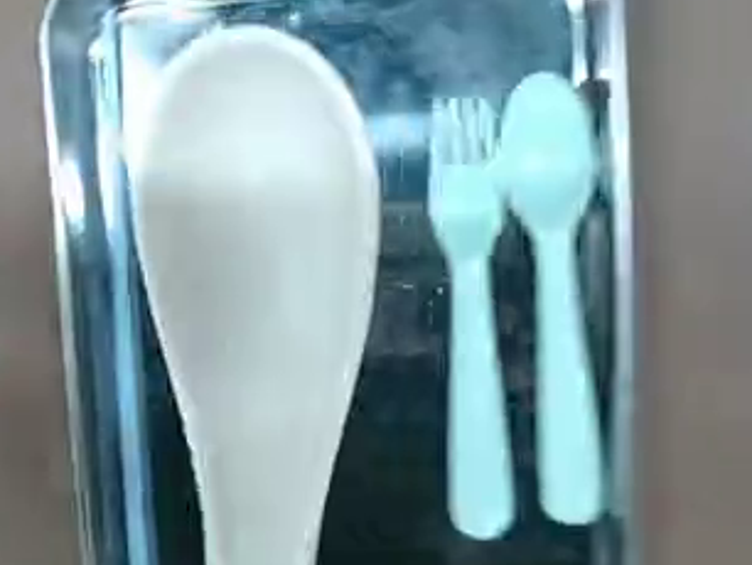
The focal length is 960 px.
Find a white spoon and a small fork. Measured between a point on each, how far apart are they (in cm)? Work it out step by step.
White spoon: pixel (251, 158), depth ≈ 14.0 cm
Small fork: pixel (463, 136), depth ≈ 33.4 cm
Offset across the image ≈ 6.9 cm
Depth offset = 33.4 − 14.0 = 19.4 cm
Straight-line distance = √(offset across the image² + depth offset²) = √(6.9² + 19.4²) = 20.6 cm
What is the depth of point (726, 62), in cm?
31.9
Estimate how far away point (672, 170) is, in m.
0.33
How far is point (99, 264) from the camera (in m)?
0.37
